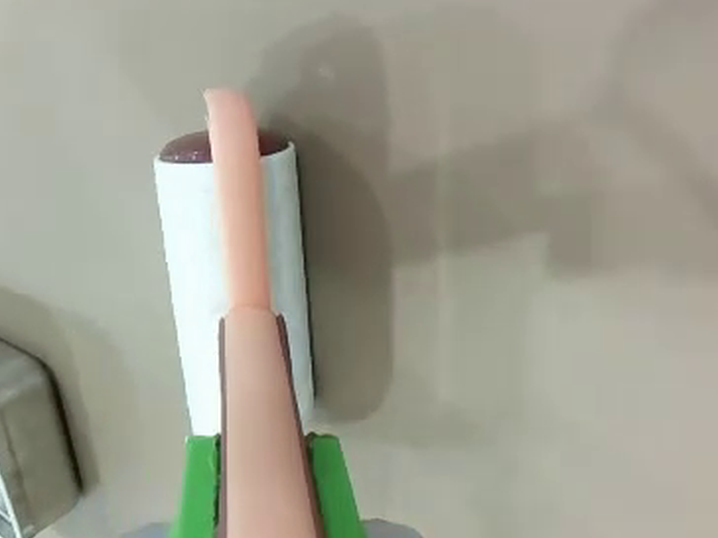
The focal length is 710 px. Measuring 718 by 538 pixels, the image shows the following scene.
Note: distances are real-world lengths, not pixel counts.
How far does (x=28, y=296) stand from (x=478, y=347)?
0.283 m

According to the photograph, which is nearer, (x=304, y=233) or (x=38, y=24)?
(x=304, y=233)

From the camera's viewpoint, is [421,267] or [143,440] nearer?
[421,267]

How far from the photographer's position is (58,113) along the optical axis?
0.314 metres

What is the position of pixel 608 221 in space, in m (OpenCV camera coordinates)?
(0.067, -0.013, 0.185)

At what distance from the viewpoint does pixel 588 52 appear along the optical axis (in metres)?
0.174

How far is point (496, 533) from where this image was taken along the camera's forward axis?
238mm

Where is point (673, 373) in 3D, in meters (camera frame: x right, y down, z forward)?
(0.088, 0.028, 0.186)

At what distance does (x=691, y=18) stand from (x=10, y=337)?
41.7cm

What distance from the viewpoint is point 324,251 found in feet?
0.807

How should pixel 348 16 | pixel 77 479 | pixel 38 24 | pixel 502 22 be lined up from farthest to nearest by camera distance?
pixel 77 479 > pixel 38 24 > pixel 348 16 > pixel 502 22

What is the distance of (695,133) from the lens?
164 millimetres

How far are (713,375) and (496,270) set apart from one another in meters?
0.070

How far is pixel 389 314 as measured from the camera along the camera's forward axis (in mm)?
238

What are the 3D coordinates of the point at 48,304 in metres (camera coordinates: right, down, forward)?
(-0.173, 0.019, 0.374)

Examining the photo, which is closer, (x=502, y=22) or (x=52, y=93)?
(x=502, y=22)

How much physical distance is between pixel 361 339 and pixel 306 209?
4.9 cm

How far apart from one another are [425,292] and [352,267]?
28mm

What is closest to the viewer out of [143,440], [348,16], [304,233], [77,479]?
[348,16]

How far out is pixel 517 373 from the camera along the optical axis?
0.216m

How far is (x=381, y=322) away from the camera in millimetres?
241

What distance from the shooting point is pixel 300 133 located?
236 millimetres
